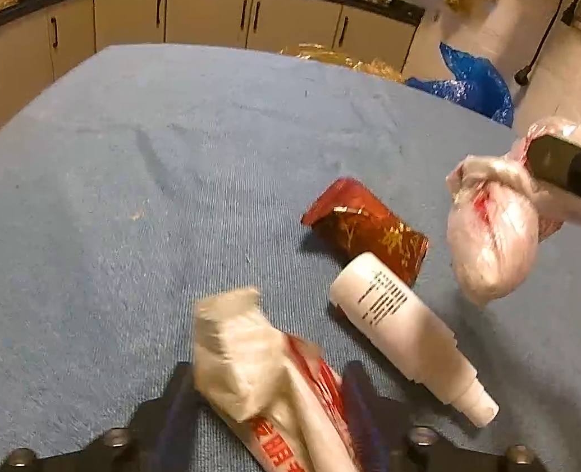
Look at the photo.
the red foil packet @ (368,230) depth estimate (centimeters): 17
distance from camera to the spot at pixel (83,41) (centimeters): 114
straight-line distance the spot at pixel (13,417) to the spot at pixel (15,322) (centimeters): 5
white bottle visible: Yes
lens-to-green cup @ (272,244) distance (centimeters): Not found
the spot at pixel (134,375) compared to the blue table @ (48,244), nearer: spot at pixel (134,375)
